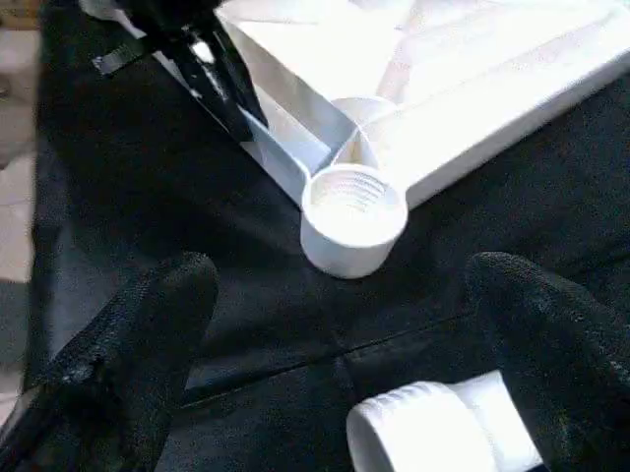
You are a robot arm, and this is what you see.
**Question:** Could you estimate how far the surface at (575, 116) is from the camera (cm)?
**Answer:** 35.5

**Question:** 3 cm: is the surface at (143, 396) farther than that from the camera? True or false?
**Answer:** true

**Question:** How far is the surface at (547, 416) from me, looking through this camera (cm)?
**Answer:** 7.0

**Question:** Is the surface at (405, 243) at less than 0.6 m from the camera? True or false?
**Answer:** true

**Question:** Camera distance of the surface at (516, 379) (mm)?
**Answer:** 79

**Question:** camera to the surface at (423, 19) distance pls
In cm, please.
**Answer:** 40.9

